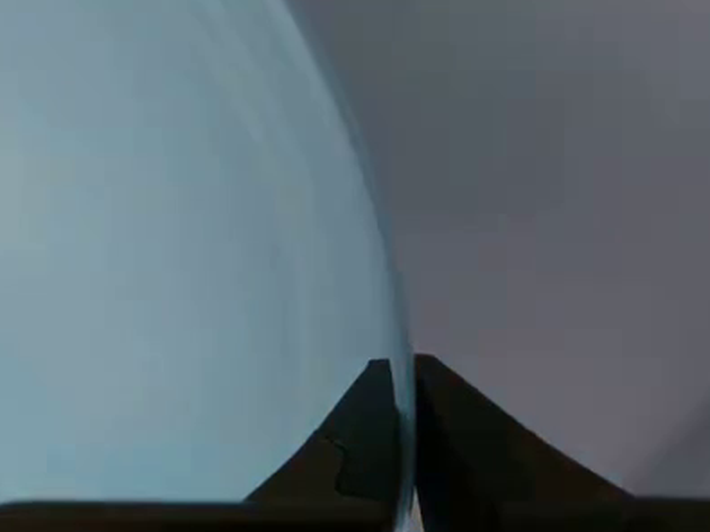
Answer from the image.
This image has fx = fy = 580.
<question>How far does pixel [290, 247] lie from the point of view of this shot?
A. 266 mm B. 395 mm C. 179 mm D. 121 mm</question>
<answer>D</answer>
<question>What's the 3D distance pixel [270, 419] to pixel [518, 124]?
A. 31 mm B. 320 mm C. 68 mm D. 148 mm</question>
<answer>D</answer>
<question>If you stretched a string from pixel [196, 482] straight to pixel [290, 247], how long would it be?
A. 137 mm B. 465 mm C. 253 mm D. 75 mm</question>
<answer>D</answer>
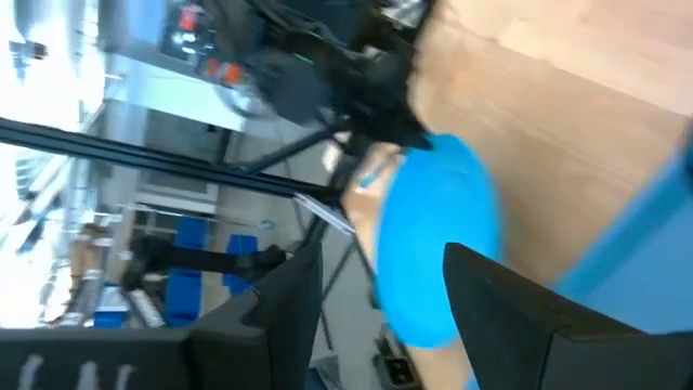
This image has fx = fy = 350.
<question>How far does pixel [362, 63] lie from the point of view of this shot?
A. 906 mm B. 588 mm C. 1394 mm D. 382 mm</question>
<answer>D</answer>
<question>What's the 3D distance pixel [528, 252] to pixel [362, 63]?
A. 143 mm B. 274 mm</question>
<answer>B</answer>
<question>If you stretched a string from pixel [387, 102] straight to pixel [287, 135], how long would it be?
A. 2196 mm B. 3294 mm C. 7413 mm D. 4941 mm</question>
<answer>B</answer>
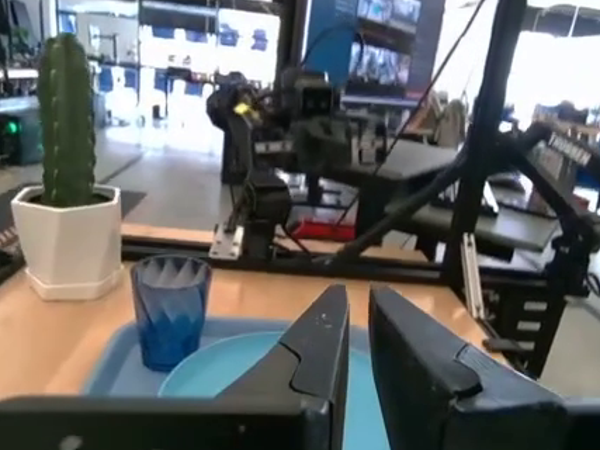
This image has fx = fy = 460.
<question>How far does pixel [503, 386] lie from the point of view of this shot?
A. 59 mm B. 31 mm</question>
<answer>A</answer>
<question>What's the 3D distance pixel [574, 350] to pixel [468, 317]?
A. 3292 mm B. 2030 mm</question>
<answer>B</answer>
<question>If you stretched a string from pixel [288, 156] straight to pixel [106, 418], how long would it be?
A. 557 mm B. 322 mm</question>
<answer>A</answer>
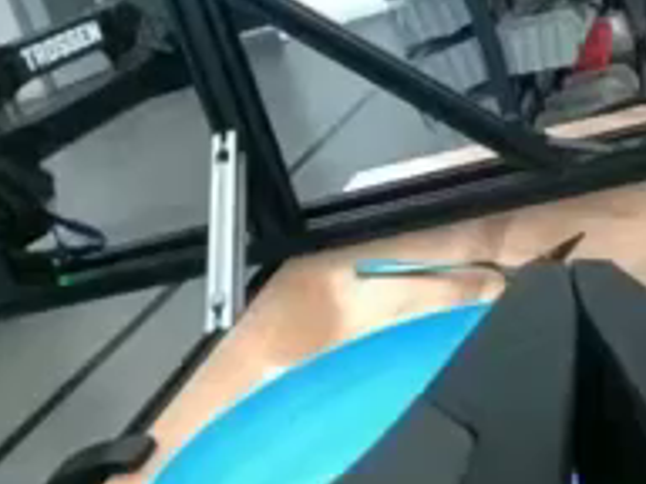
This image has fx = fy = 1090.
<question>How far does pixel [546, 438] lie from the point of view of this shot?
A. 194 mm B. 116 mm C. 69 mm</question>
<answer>C</answer>
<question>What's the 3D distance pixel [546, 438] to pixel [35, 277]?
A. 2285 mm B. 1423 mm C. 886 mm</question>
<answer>C</answer>
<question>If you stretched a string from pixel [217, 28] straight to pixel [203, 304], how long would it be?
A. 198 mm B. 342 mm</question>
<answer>A</answer>
